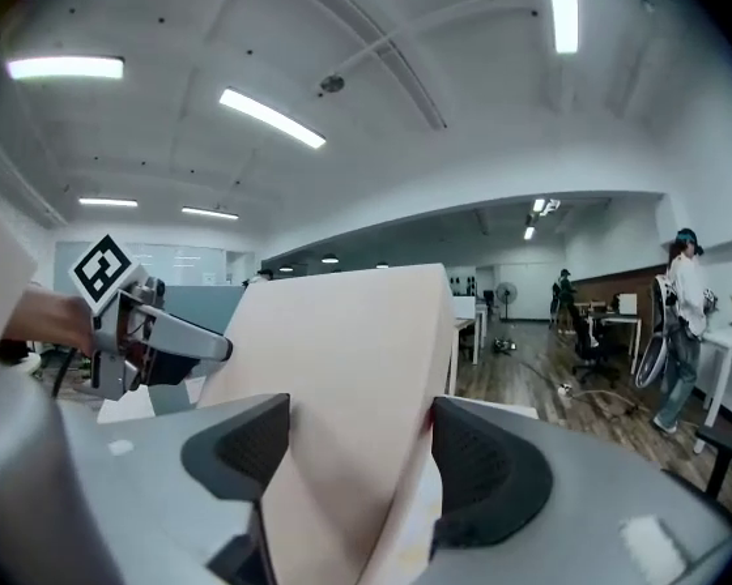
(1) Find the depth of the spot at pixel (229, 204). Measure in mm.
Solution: roughly 4215 millimetres
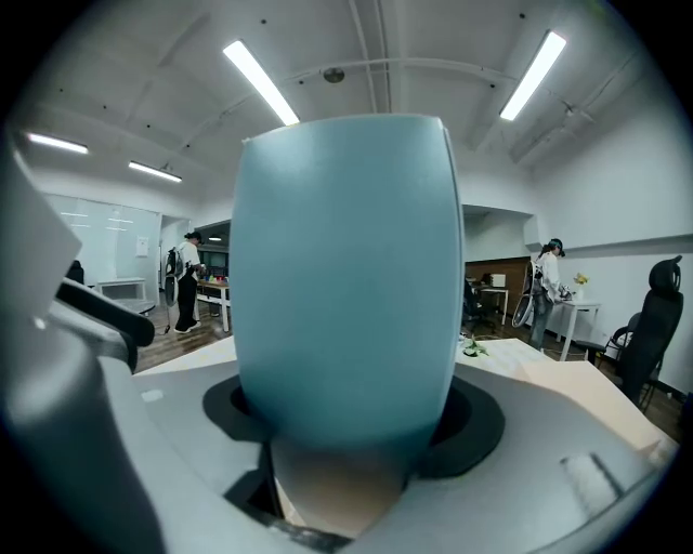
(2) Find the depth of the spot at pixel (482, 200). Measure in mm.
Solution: roughly 2081 millimetres
